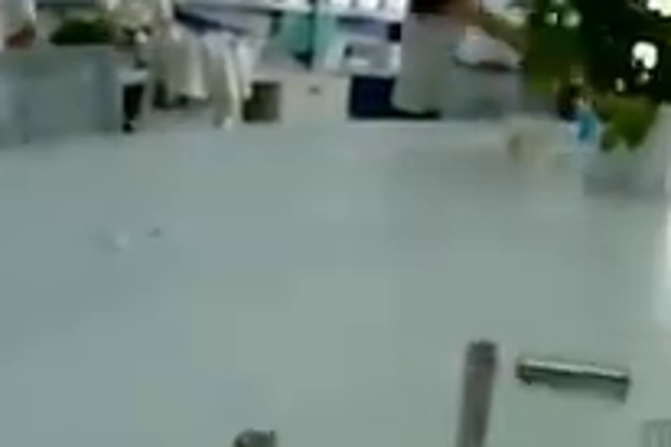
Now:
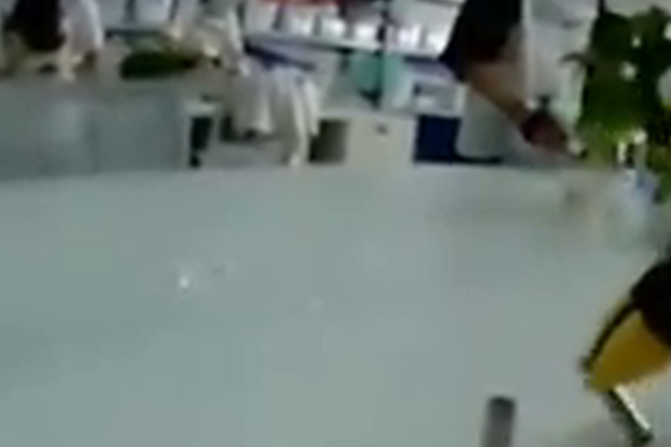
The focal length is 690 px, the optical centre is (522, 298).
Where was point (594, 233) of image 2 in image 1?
[543, 181]
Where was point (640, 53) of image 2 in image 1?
[584, 1]
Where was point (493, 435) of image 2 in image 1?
[474, 383]
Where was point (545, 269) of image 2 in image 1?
[497, 219]
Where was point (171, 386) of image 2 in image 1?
[119, 354]
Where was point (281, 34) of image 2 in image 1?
out of view
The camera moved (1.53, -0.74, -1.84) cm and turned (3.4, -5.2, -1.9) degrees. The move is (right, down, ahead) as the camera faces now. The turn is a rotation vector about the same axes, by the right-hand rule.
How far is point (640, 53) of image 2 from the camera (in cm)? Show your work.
Match in image 1: (584, 1)
Lens distortion: too large to triangulate
Depth by eye: about 94.0 cm
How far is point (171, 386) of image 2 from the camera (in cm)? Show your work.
Match in image 1: (119, 354)
Lens distortion: too large to triangulate
Depth by eye: about 34.6 cm
